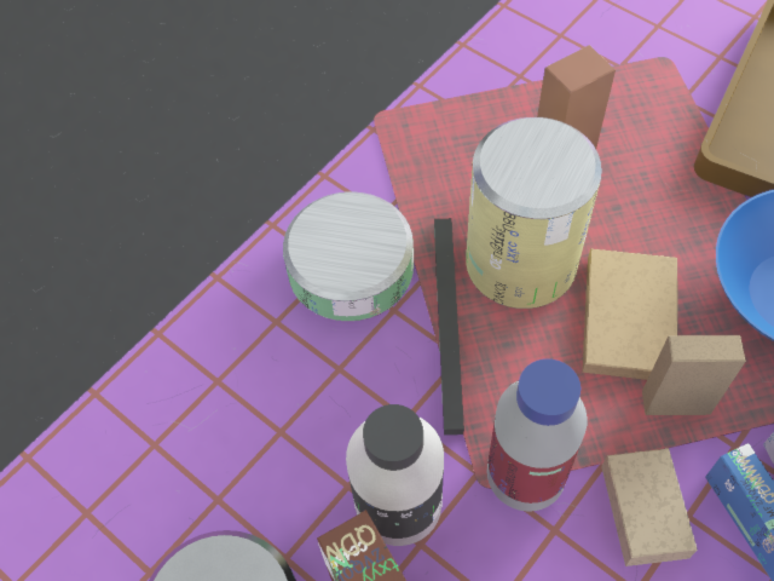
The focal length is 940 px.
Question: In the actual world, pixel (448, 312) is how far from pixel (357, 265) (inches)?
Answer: 2.6 inches

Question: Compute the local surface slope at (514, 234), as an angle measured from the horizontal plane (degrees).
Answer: 90°

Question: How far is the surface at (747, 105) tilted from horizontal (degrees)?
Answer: 0°

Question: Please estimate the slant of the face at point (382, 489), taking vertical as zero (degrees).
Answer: 30°

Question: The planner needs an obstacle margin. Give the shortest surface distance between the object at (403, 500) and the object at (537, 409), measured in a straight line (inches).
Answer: 1.1 inches

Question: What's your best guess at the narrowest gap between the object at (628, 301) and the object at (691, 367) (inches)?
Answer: 0.2 inches

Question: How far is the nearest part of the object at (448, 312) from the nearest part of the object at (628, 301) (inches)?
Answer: 3.0 inches

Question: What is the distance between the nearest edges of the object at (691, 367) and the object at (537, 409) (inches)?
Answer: 2.3 inches

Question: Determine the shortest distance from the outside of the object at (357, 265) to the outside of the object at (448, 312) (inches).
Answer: 0.6 inches

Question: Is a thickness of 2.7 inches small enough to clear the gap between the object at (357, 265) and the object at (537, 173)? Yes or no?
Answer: no

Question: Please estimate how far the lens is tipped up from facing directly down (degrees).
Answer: 31°

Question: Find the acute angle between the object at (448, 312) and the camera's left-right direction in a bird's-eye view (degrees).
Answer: 89°

